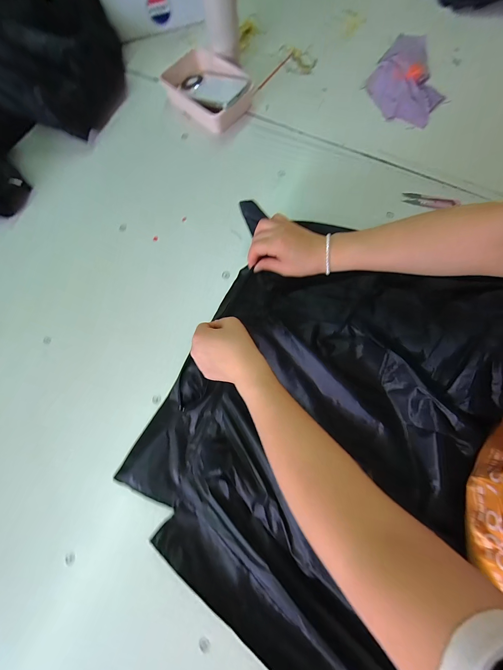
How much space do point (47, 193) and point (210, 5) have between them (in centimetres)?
47.5

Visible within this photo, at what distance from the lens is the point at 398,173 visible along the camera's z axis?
0.528 metres

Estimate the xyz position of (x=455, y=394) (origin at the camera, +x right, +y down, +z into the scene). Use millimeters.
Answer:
(293, 86, 384)

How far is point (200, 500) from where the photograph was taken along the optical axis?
1.261ft

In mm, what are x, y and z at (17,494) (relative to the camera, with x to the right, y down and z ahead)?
(-377, 258, 431)

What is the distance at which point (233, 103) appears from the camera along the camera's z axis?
517 mm

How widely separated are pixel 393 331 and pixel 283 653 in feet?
1.486

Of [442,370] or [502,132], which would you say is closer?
[442,370]

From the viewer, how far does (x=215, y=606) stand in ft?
1.132

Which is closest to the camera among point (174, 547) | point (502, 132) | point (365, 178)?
point (174, 547)

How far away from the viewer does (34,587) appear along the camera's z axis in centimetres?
39.7

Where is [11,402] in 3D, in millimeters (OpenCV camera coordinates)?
(-422, 119, 470)

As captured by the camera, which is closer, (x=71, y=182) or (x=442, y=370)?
(x=442, y=370)

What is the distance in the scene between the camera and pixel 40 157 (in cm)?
52.6

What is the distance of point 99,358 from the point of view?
0.554 metres

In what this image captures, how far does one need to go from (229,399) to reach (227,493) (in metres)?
0.128

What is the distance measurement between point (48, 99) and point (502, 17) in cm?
109.0

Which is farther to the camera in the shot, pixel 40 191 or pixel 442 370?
pixel 40 191

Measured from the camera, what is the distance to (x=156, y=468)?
391 mm

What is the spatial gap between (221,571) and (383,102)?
2.820ft

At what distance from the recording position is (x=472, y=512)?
34.5 centimetres

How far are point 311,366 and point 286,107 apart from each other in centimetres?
65.0

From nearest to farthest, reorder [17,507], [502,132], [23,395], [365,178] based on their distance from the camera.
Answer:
[17,507], [23,395], [365,178], [502,132]
